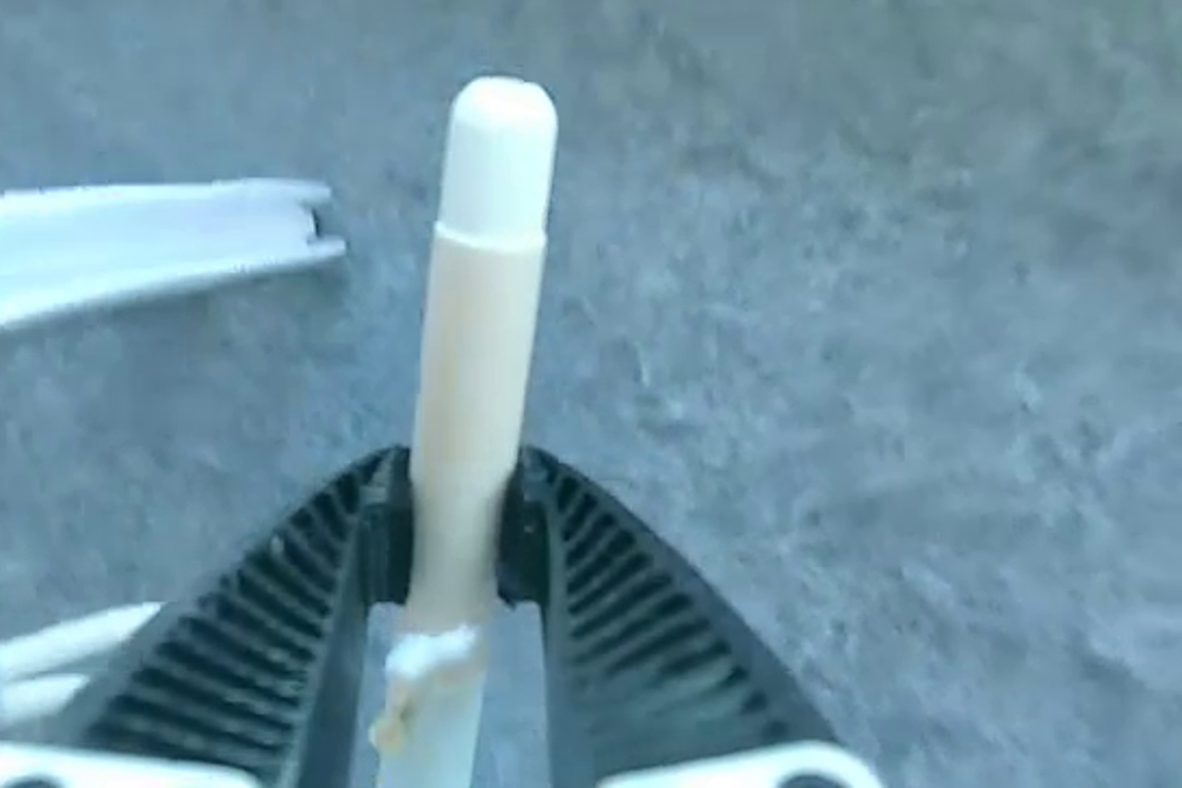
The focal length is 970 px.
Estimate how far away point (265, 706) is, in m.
0.084
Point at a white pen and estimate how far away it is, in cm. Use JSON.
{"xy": [483, 269], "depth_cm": 10.8}
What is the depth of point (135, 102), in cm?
31.6
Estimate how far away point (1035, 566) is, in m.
0.187
